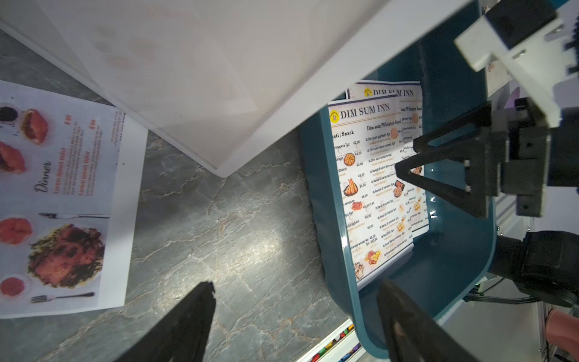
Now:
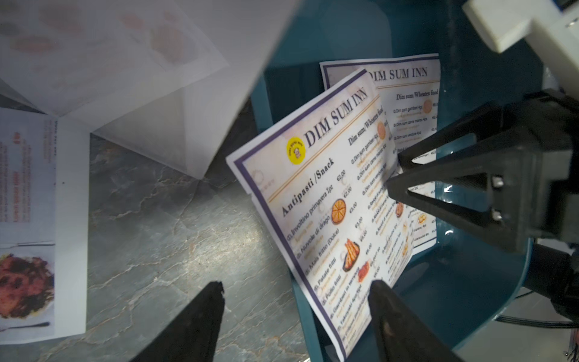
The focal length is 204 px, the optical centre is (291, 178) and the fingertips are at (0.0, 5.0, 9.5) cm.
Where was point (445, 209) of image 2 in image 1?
[434, 185]
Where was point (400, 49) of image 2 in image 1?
[391, 77]
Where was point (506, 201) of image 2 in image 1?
[473, 177]
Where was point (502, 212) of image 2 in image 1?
[471, 186]
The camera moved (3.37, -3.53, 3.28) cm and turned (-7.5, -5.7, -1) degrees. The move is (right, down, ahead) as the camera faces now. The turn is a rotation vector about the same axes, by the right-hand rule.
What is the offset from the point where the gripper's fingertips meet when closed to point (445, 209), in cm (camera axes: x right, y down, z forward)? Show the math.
In image 1: (434, 185)
Lens distortion: small
Corrected for the turn = (434, 185) rotated by (7.5, 5.7, 1) degrees = (467, 161)
Disparity in y = 161 - 209 = -48 px
Pixels from centre = 161 - 178 = -17 px
Depth = (focal length · move down - pixels from centre · move ahead) / disparity = (204 · (-3.53) - (-17) · 3.28) / (-48) = (-720.12 - (-55.76)) / (-48) = -664.36 / (-48) = 13.8 cm
Right of the camera = (x - centre x) · depth / focal length = (445 - 291) · 13.8 / 204 = 10.4 cm
Down from the camera = (y - centre y) · depth / focal length = (209 - 178) · 13.8 / 204 = 2.1 cm
Offset = (right, down, depth) - fingertips = (10.4, 2.1, 13.8) - (0.0, 5.0, 9.5) = (10.4, -2.9, 4.3) cm
Would closing now pinch that exact spot? no
